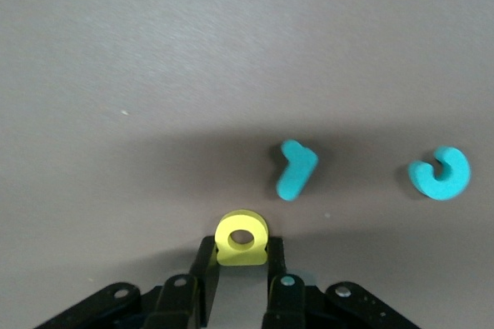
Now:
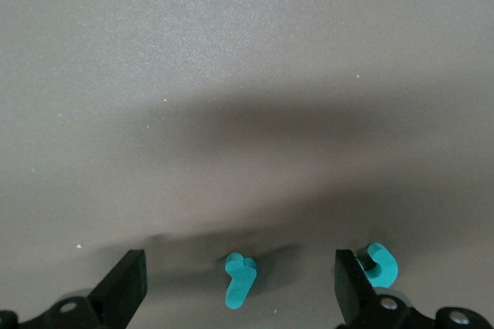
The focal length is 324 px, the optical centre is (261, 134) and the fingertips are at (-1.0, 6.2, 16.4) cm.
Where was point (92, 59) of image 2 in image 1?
out of view
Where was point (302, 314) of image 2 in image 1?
[357, 225]
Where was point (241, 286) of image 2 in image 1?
[298, 174]
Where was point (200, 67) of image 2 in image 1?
out of view
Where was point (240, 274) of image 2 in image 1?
[298, 158]
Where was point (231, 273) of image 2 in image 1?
[288, 156]
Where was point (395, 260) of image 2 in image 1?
[468, 163]
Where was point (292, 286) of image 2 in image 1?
[350, 191]
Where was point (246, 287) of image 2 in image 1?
[303, 176]
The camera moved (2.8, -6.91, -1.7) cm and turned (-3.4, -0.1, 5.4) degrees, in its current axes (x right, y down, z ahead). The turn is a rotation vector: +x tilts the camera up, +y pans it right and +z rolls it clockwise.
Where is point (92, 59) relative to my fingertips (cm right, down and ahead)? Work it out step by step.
Match in image 1: out of view, so can't triangulate
Estimated depth ≈ 14.7 cm
Right of the camera = (x − centre x) × depth ÷ focal length = (92 − 261) × 14.7 ÷ 324 = -7.7 cm
Down from the camera = (y − centre y) × depth ÷ focal length = (59 − 134) × 14.7 ÷ 324 = -3.4 cm
From the fingertips = (right, down, depth) − fingertips = (-7.7, -3.4, 14.7) − (-1.0, 6.2, 16.4) = (-6.7, -9.6, -1.7) cm
Between the fingers? no
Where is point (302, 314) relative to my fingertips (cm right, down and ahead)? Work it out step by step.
Match in image 1: (357, 225)
Lens distortion: small
Corrected for the turn = (357, 225) rotated by (3.4, 0.1, -5.4) degrees = (363, 195)
Disparity in y = 195 − 314 = -119 px
Pixels from centre = 195 − 134 = 61 px
Depth = (focal length × move down − pixels from centre × move ahead) ÷ disparity = (324 × (-6.91) − 61 × (-1.7)) ÷ (-119) = (-2238.84 − (-103.7)) ÷ (-119) = -2135.14 ÷ (-119) = 17.9 cm
Right of the camera = (x − centre x) × depth ÷ focal length = (302 − 261) × 17.9 ÷ 324 = 2.3 cm
Down from the camera = (y − centre y) × depth ÷ focal length = (314 − 134) × 17.9 ÷ 324 = 9.9 cm
From the fingertips = (right, down, depth) − fingertips = (2.3, 9.9, 17.9) − (-1.0, 6.2, 16.4) = (3.3, 3.7, 1.5) cm
Between the fingers? no
